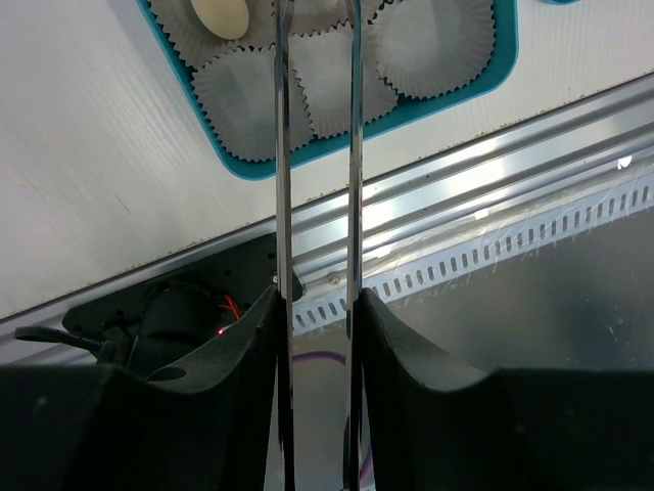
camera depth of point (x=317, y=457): 20.3 inches
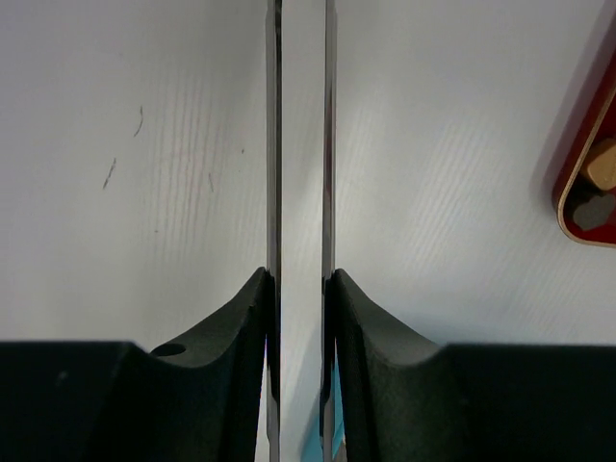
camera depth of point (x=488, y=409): 1.2 inches
